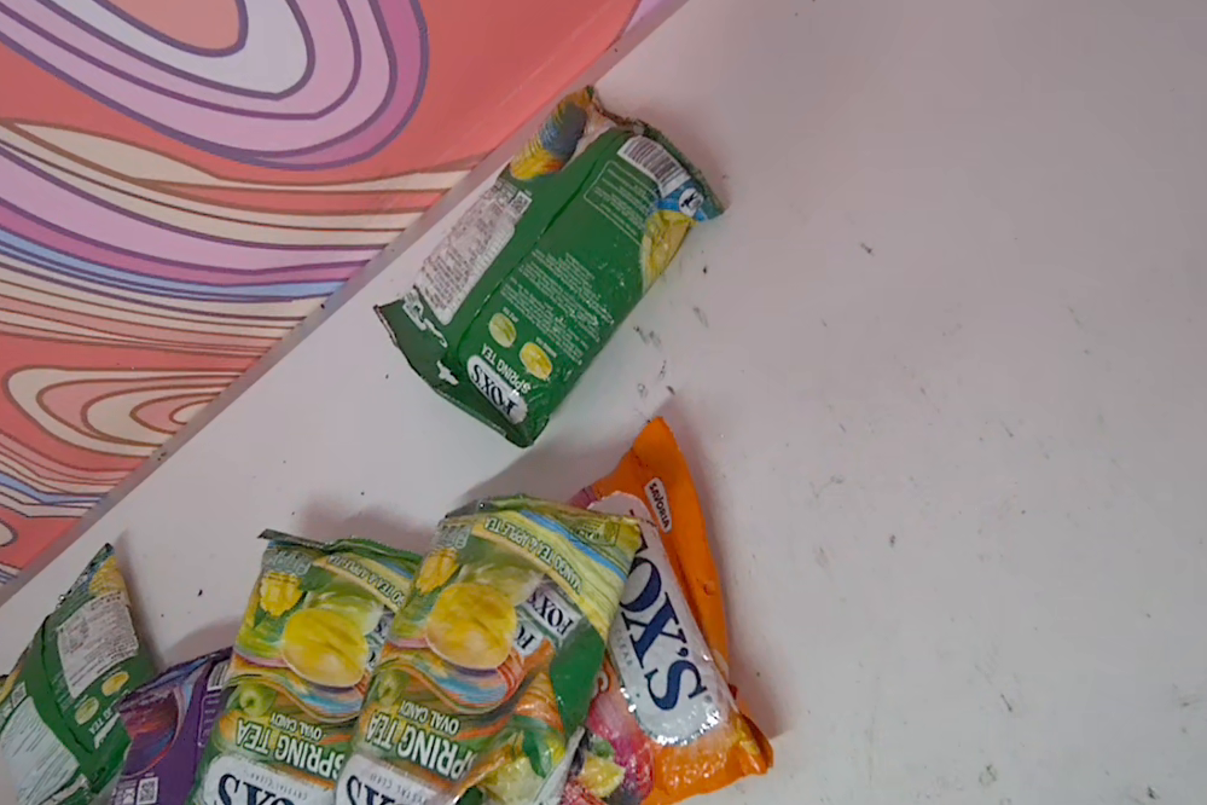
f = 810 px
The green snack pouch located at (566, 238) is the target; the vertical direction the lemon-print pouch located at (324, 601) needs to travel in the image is up.
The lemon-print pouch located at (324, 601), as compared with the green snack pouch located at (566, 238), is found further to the left in the image.
